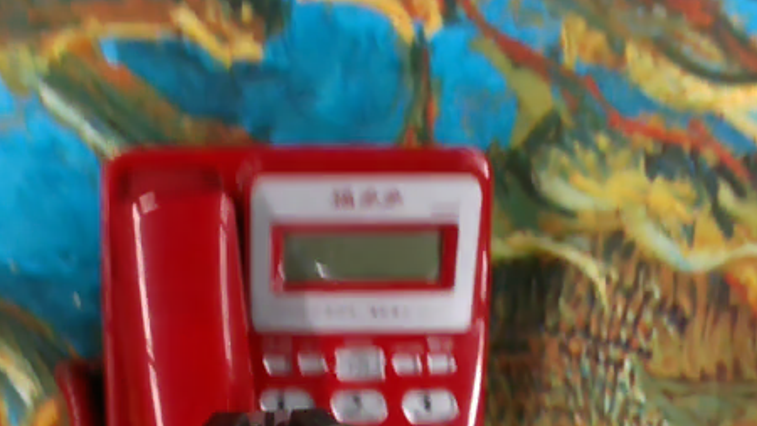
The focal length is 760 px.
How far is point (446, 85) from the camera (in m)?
0.366
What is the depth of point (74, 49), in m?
0.366
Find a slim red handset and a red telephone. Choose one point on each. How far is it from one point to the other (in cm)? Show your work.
Slim red handset: at (177, 337), depth ≈ 29.2 cm
Red telephone: at (349, 226), depth ≈ 30.6 cm
Offset across the image ≈ 8.0 cm
Depth offset = 30.6 - 29.2 = 1.4 cm
Straight-line distance = sqrt(offset across the image^2 + depth offset^2) = sqrt(8.0^2 + 1.4^2) = 8.1 cm
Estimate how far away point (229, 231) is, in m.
0.297
